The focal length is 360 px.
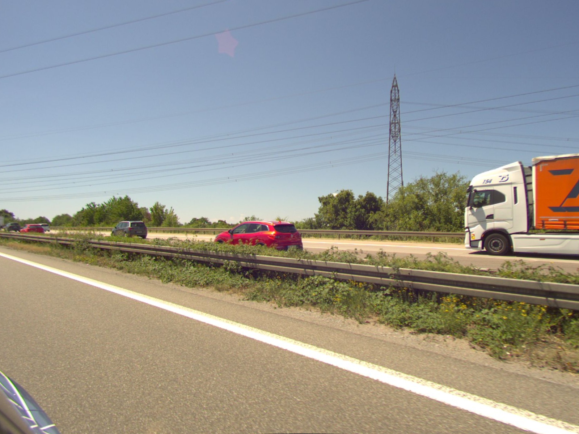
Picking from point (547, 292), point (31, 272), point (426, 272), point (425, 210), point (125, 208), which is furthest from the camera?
point (125, 208)

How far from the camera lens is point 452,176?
40.8 meters

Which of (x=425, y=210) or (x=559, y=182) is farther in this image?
(x=425, y=210)

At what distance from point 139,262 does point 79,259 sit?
3.75 m

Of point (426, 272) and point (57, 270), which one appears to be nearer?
point (426, 272)

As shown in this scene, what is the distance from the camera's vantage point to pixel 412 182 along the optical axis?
45.8 metres

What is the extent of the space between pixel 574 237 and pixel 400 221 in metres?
17.8

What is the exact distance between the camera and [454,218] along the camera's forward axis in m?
28.4

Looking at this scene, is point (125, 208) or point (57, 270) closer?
point (57, 270)

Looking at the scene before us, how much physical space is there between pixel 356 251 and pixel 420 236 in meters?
19.0

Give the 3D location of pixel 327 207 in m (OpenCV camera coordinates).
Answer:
(3.80, -0.93, 35.42)

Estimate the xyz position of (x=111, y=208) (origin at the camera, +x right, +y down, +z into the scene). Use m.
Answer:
(-38.52, -1.83, 80.22)

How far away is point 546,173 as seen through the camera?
46.5 ft

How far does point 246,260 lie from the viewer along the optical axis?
8.70 metres

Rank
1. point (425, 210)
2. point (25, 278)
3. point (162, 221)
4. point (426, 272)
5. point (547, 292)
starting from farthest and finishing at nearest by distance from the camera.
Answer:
point (162, 221) > point (425, 210) > point (25, 278) > point (426, 272) > point (547, 292)

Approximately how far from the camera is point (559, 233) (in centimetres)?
1379

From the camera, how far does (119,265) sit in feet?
40.6

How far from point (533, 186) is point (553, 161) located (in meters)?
1.19

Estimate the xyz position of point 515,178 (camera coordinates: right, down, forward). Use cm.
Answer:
(962, -158, 1495)

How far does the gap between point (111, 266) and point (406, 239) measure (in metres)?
19.7

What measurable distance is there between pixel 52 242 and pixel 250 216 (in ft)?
81.1

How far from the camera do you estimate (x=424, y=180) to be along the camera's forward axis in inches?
1735

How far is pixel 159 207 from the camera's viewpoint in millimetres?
62063
